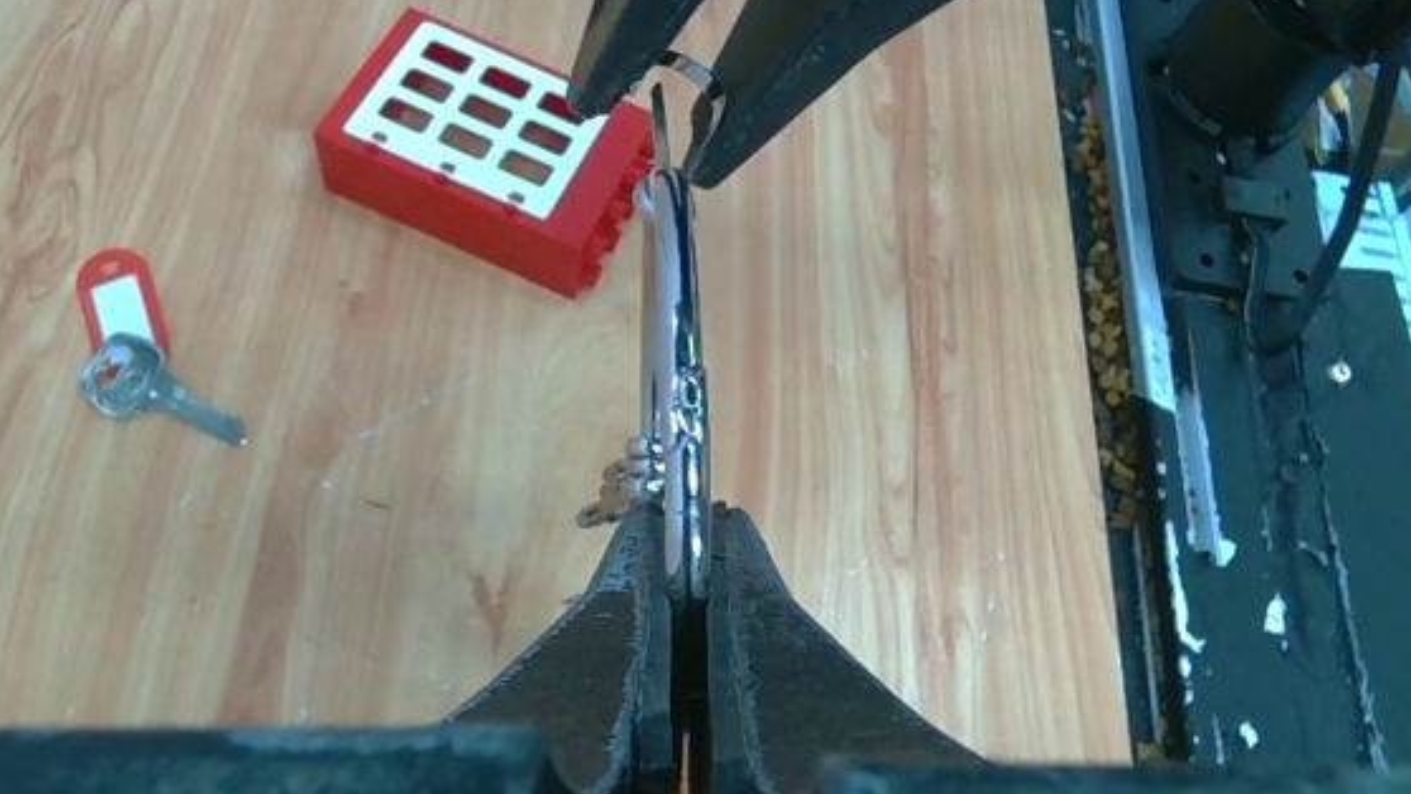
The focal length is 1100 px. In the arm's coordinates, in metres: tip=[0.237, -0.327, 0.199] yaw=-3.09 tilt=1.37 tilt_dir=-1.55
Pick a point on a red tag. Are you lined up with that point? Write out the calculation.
Red tag: at (120, 302)
Spot straight below the gripper: (615, 757)
Error right in the picture ≈ -0.162 m
Error up in the picture ≈ 0.133 m
Picture right, in the arm's axes = (cos(yaw), sin(yaw)) = (cos(-3.09), sin(-3.09)) = (-0.999, -0.052)
Picture up, in the arm's axes = (-sin(yaw), cos(yaw)) = (0.052, -0.999)
Move = error right · picture right + error up · picture up = -0.162 · (-0.999, -0.052) + 0.133 · (0.052, -0.999) = (0.169, -0.124) m
Target = tip + move = (0.237, -0.327) + (0.169, -0.124) = (0.406, -0.451) m
Distance to move = √(0.169² + (-0.124)²) = 0.210 m
Lined up (within 0.02 m)? 0.210 ≥ 0.02, so no
